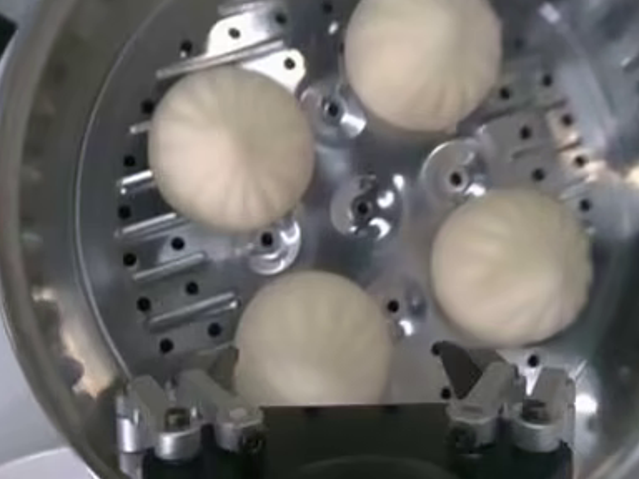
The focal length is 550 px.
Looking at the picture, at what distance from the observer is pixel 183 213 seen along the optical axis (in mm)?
254

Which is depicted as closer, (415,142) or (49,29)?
(49,29)

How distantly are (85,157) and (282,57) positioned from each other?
0.108 meters

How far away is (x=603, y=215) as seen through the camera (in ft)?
0.906

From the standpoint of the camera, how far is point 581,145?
0.279 metres

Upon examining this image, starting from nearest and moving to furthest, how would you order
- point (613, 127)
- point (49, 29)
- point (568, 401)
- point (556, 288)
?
point (568, 401), point (49, 29), point (556, 288), point (613, 127)

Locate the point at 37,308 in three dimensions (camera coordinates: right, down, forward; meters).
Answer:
(-0.106, 0.026, 0.207)

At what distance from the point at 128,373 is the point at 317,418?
0.141 meters

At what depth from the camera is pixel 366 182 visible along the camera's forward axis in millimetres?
276

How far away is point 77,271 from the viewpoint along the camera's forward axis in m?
0.253

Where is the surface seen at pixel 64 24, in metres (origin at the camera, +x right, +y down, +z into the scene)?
(-0.099, -0.084, 0.213)

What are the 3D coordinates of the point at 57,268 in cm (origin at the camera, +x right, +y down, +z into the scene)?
(-11.1, 1.2, 23.4)

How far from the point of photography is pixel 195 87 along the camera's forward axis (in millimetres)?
238

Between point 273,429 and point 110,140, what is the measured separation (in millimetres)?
178

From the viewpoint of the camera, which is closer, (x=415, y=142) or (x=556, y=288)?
(x=556, y=288)

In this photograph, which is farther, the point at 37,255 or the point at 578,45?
the point at 578,45

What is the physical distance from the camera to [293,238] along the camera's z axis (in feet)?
0.900

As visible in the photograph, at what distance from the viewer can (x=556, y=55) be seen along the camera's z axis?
27.7cm

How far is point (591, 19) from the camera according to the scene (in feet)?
0.846

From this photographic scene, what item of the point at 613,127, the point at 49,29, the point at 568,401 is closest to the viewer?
the point at 568,401

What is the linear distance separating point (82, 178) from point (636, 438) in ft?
0.876

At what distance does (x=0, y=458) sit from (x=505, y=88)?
426 millimetres
